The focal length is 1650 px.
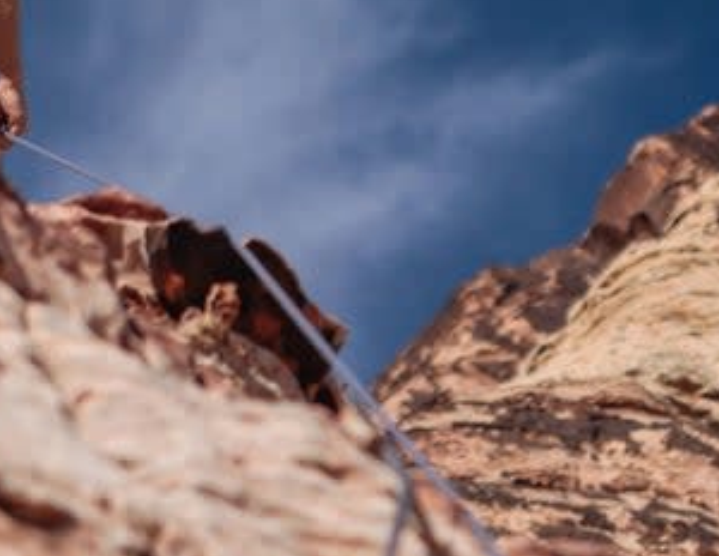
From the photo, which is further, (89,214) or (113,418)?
(89,214)

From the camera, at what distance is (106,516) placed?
4215 millimetres

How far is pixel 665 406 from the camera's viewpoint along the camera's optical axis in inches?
625

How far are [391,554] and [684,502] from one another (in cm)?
946

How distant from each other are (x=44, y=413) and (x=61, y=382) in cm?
38

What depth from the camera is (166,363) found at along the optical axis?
220 inches

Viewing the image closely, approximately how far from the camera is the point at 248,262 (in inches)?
267

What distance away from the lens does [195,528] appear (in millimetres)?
4308

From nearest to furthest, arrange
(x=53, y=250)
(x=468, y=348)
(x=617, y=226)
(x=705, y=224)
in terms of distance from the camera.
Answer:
(x=53, y=250)
(x=705, y=224)
(x=468, y=348)
(x=617, y=226)

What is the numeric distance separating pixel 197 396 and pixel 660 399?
11345 millimetres

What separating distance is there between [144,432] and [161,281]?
2178 millimetres

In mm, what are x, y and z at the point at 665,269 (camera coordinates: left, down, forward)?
(-3822, -103, 20583)

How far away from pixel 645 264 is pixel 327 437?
16.2 m

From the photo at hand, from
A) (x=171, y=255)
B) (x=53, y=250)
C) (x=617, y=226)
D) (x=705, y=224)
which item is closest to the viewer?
(x=53, y=250)

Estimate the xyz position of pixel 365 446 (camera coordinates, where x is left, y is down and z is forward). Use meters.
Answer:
(-0.02, 0.58, 5.70)

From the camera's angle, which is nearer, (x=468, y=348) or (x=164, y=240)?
(x=164, y=240)

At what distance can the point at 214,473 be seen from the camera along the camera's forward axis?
183 inches

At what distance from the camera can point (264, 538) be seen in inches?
176

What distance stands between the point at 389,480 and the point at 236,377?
62.9 inches

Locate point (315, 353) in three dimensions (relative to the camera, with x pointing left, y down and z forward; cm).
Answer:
(19, 33, 713)

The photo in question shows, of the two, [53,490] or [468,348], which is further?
[468,348]

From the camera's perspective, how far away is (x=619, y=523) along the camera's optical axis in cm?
1229

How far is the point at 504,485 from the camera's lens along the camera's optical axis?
43.1 ft
